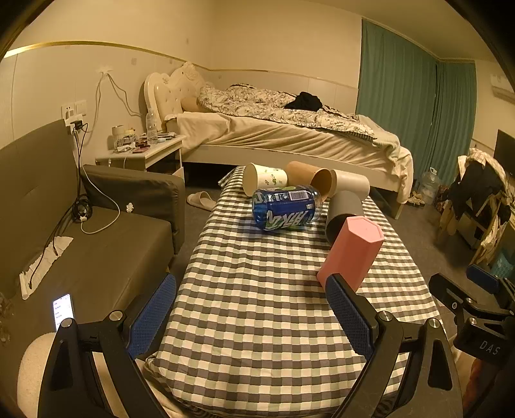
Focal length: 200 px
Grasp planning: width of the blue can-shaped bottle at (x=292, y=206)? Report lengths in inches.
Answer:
around 2.6 inches
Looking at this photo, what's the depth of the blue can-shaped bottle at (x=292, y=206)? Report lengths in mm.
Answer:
around 305 millimeters
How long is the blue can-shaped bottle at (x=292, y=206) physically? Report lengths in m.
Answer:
around 0.119 meters
